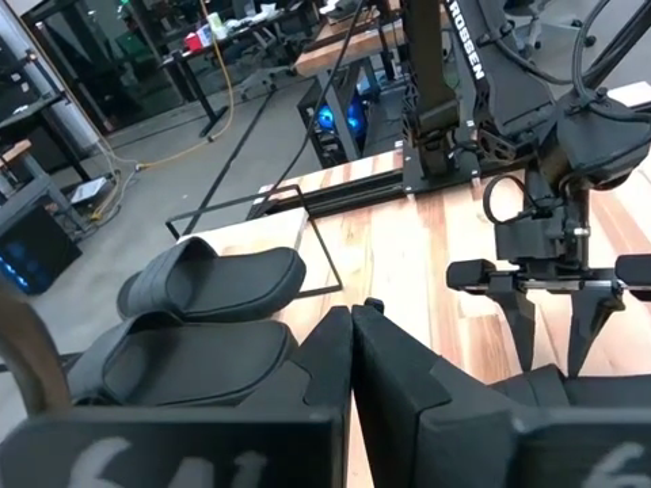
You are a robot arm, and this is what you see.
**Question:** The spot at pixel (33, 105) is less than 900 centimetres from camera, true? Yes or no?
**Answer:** yes

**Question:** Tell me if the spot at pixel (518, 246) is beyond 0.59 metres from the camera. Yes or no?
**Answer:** no

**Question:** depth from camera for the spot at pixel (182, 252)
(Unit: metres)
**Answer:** 0.467 metres

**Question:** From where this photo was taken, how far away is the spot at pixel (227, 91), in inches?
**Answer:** 192.5 inches

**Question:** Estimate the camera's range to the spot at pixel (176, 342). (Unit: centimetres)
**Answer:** 40.5 centimetres

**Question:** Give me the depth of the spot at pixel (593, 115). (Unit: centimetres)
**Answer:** 35.1 centimetres

